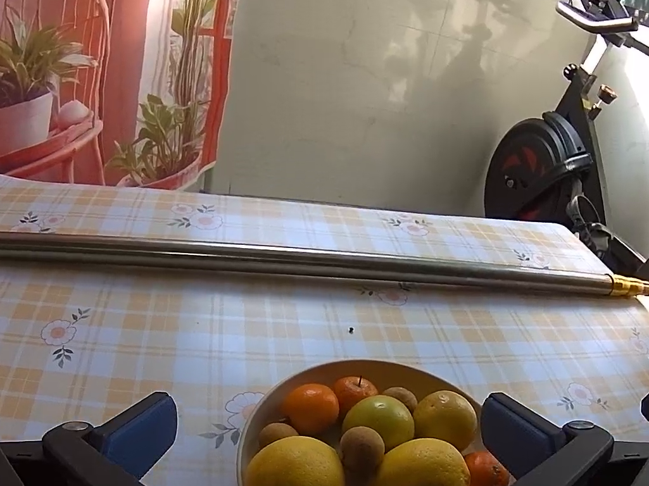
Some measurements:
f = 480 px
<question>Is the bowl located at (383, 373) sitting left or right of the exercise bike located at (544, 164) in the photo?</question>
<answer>Left</answer>
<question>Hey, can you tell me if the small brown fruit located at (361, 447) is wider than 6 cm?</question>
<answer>No</answer>
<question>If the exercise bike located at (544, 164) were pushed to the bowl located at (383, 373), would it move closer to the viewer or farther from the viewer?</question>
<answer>Closer</answer>
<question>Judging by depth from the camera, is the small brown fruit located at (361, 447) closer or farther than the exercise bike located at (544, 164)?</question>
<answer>Closer</answer>
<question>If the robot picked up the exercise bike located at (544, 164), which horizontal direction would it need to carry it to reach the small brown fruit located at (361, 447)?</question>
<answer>Left</answer>
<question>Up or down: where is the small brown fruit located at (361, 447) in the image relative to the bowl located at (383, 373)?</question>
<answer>Down</answer>
